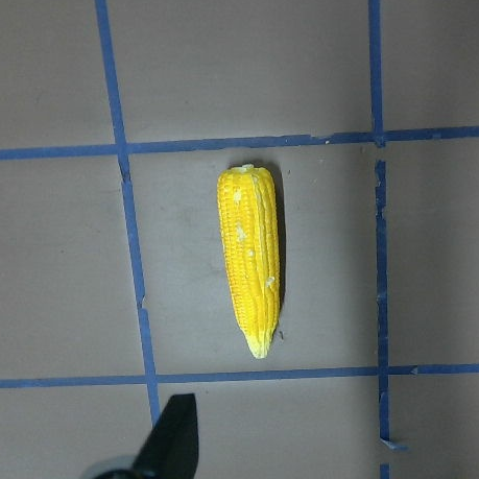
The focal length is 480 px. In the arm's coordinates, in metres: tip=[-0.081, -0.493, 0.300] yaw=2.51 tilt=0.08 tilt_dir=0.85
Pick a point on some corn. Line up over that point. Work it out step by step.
Corn: at (245, 187)
Where the gripper would land: (320, 228)
Offset right in the picture ≈ -0.064 m
Offset up in the picture ≈ 0.046 m
Picture right, in the arm's axes = (cos(yaw), sin(yaw)) = (cos(2.51), sin(2.51)) = (-0.807, 0.590)
Picture up, in the arm's axes = (-sin(yaw), cos(yaw)) = (-0.590, -0.807)
Move = offset right * picture right + offset up * picture up = -0.064 * (-0.807, 0.590) + 0.046 * (-0.590, -0.807) = (0.025, -0.075) m
Target = tip + move = (-0.081, -0.493) + (0.025, -0.075) = (-0.056, -0.568) m
Distance to move = sqrt(0.025^2 + (-0.075)^2) = 0.079 m
Lined up already (within 0.02 m)? 0.079 >= 0.02, so no
